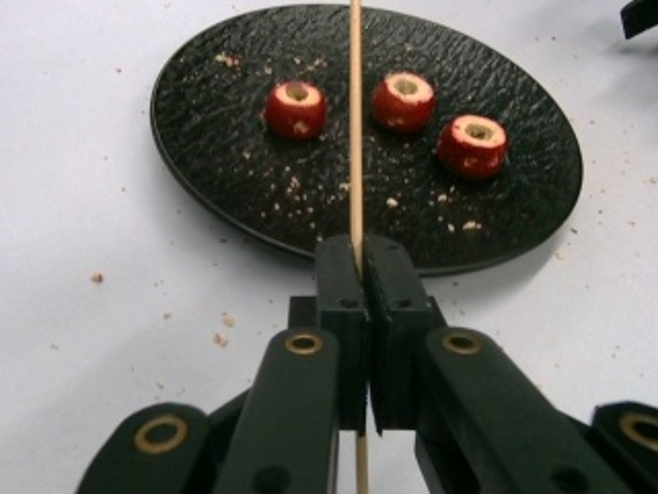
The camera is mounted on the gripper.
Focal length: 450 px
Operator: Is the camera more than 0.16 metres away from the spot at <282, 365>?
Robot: No
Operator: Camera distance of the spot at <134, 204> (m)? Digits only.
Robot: 0.192
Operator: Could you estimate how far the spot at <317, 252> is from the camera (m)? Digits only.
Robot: 0.099
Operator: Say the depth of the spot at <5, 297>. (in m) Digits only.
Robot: 0.157
